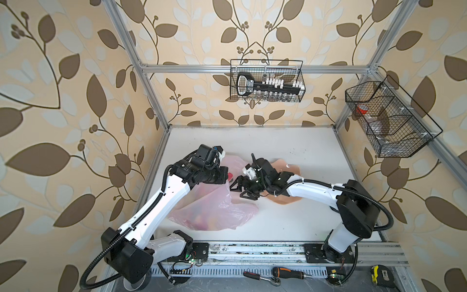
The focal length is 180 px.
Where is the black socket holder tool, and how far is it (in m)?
(246, 84), 0.852 m
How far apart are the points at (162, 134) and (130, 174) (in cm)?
43.3
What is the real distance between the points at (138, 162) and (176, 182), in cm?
59.3
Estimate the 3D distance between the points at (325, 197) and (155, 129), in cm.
105.7
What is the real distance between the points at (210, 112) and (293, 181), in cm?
78.1
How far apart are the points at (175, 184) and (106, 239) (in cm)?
18.0
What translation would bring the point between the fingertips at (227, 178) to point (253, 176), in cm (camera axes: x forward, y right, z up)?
2.2, 11.4, 0.2
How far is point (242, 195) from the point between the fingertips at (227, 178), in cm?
12.5
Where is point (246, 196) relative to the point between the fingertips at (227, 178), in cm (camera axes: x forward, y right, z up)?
4.1, 8.1, -9.2
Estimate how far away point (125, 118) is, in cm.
84.7
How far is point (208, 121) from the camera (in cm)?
123.5
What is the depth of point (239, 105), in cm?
113.2
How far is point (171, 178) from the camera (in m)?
0.50
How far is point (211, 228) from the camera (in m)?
0.78
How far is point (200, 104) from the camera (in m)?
1.12
